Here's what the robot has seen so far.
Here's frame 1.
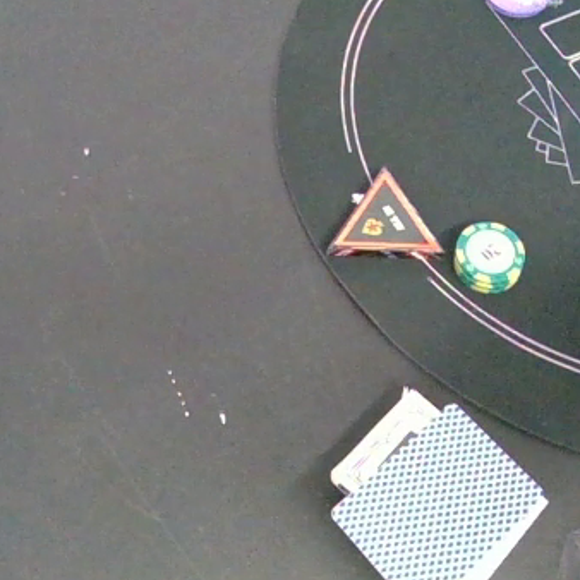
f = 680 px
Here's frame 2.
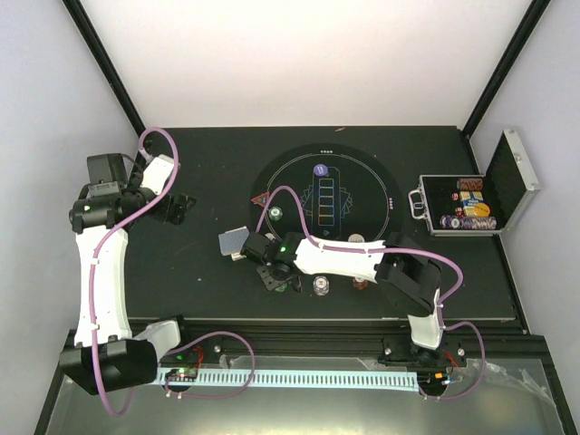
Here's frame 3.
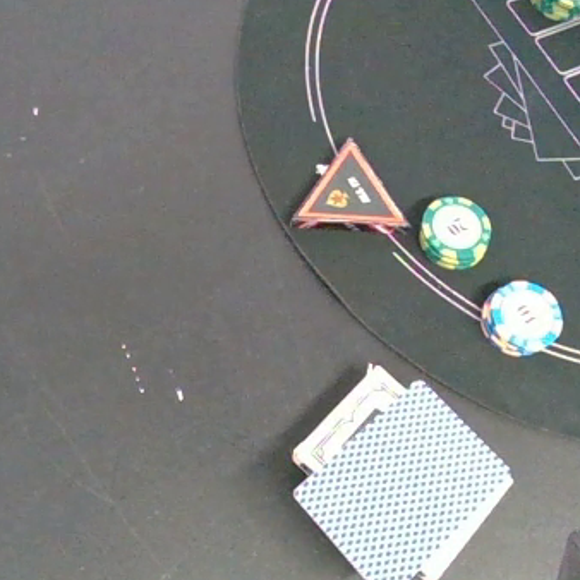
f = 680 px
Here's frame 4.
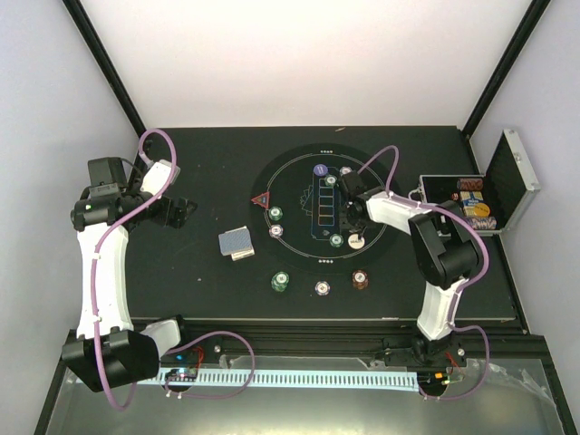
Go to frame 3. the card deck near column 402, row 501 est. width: 3.4 inches.
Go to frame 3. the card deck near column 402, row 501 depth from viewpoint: 12.2 inches.
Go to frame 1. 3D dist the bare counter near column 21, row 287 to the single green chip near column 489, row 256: 11.0 inches.
